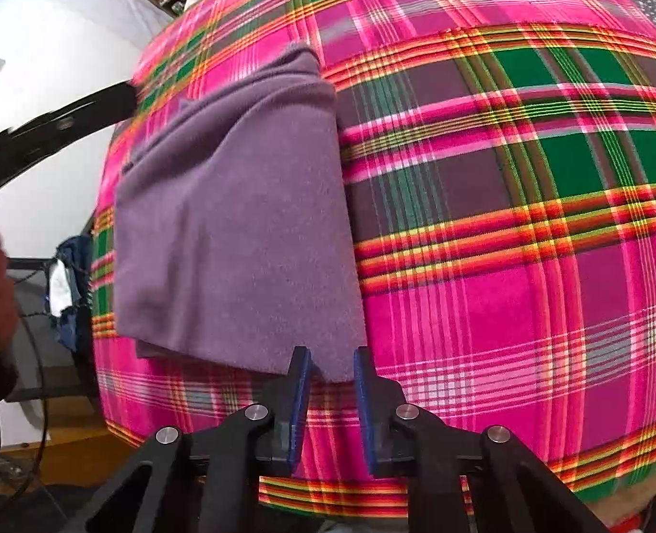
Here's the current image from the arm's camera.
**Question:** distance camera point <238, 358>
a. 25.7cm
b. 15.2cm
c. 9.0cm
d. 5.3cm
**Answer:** b. 15.2cm

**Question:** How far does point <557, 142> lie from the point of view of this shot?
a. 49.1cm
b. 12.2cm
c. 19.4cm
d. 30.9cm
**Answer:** b. 12.2cm

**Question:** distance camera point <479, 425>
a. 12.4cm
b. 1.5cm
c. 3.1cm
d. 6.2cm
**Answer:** a. 12.4cm

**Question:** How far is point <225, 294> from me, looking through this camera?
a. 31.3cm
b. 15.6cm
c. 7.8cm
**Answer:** b. 15.6cm

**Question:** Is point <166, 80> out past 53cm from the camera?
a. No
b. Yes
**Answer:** a. No

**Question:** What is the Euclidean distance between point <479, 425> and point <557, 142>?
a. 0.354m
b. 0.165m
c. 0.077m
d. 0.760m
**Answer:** b. 0.165m

